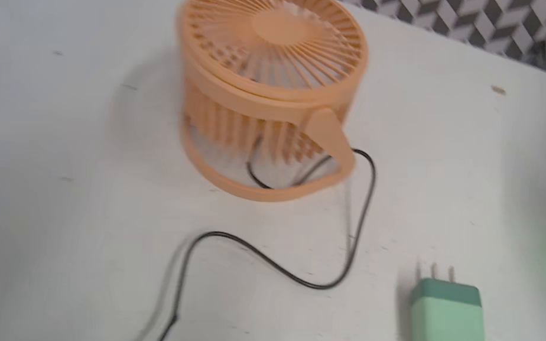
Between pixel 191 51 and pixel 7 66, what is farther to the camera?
pixel 7 66

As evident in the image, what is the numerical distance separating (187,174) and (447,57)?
0.995ft

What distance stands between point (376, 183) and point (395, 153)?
3.8 cm

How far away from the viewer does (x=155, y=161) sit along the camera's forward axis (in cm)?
29.9

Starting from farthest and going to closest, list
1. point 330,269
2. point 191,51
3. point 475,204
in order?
point 475,204 → point 330,269 → point 191,51

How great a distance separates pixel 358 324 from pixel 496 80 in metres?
0.302

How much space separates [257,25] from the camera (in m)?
0.258

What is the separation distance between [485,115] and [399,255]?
0.183 metres

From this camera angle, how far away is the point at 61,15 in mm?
380

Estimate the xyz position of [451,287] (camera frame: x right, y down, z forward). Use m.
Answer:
(0.115, 0.070, 0.257)

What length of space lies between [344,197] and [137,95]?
189mm

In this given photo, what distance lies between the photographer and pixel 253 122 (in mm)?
246

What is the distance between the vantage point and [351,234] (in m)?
0.290

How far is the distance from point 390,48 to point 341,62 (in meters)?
0.189

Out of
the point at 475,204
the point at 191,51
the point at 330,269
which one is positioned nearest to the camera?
the point at 191,51

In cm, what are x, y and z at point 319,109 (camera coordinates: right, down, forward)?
(2.9, -3.5, 24.0)

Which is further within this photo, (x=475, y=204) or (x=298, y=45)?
(x=475, y=204)

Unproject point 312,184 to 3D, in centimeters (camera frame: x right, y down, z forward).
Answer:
(3.0, 1.0, 29.5)

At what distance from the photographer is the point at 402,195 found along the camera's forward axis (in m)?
0.314

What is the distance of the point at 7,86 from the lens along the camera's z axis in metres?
0.321

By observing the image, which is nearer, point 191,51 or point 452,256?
point 191,51

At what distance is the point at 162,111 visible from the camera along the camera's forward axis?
1.071 feet

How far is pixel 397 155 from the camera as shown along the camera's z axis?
33.8 cm
